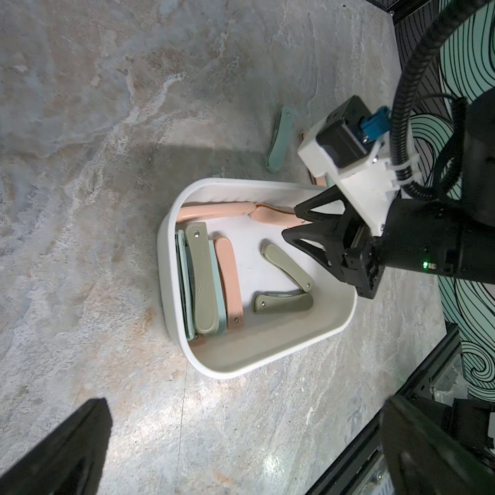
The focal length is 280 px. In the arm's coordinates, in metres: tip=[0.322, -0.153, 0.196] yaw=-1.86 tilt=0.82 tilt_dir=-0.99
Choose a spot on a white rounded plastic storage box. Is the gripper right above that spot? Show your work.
White rounded plastic storage box: at (221, 353)
Spot straight below the gripper: (123, 337)
Gap right in the picture ≈ 0.083 m
Gap up in the picture ≈ -0.018 m
Picture right, in the arm's axes = (cos(yaw), sin(yaw)) = (cos(-1.86), sin(-1.86)) = (-0.285, -0.958)
Picture up, in the arm's axes = (-sin(yaw), cos(yaw)) = (0.958, -0.285)
Move = gap right × picture right + gap up × picture up = 0.083 × (-0.285, -0.958) + (-0.018) × (0.958, -0.285) = (-0.041, -0.074) m
Goal = tip + move = (0.322, -0.153) + (-0.041, -0.074) = (0.281, -0.227) m
Distance to move = √((-0.041)² + (-0.074)²) = 0.085 m
Lined up (within 0.02 m)? 0.085 ≥ 0.02, so no
